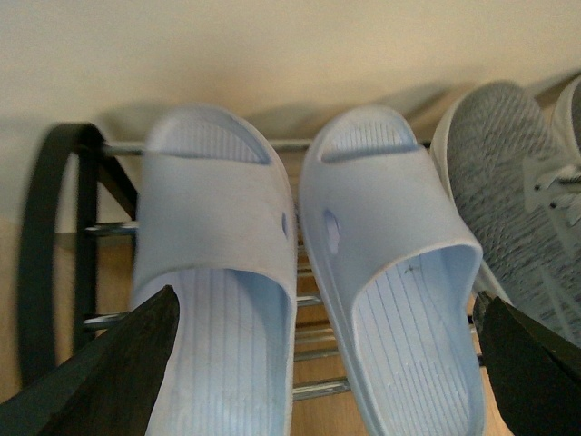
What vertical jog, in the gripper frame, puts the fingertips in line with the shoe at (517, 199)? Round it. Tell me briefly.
Move 3 cm down.
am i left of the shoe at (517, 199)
yep
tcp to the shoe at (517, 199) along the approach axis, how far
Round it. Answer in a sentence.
Measured along the approach axis, the fingertips are short of the shoe at (517, 199) by 13 cm.
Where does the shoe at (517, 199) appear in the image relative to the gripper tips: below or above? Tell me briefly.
In the image, the shoe at (517, 199) is above the gripper tips.
